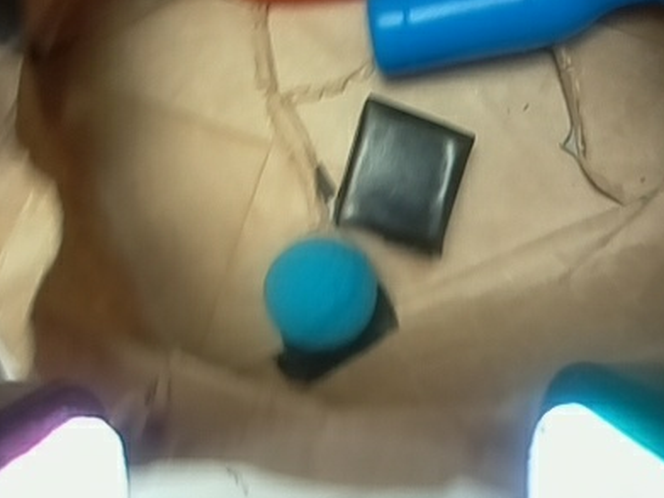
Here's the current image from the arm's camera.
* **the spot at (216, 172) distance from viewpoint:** 228mm
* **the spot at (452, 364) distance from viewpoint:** 217mm
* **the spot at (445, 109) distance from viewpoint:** 219mm
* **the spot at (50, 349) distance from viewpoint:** 128mm
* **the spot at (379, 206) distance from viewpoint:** 204mm
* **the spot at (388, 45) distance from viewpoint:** 192mm
